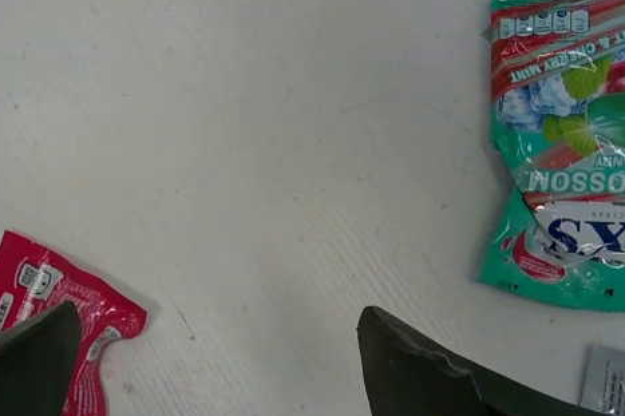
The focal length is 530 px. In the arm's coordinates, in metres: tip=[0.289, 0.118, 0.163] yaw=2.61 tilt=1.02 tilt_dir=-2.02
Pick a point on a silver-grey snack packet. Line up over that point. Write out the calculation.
Silver-grey snack packet: at (624, 387)
Where the gripper would land: (262, 323)
Gap right in the picture ≈ 0.185 m
Gap up in the picture ≈ -0.032 m
Picture right, in the arm's axes = (cos(yaw), sin(yaw)) = (cos(2.61), sin(2.61)) = (-0.862, 0.507)
Picture up, in the arm's axes = (-sin(yaw), cos(yaw)) = (-0.507, -0.862)
Move = gap right × picture right + gap up × picture up = 0.185 × (-0.862, 0.507) + (-0.032) × (-0.507, -0.862) = (-0.143, 0.121) m
Goal = tip + move = (0.289, 0.118) + (-0.143, 0.121) = (0.146, 0.239) m
Distance to move = √((-0.143)² + 0.121²) = 0.187 m
Lined up before moving (within 0.02 m)? 0.187 ≥ 0.02, so no
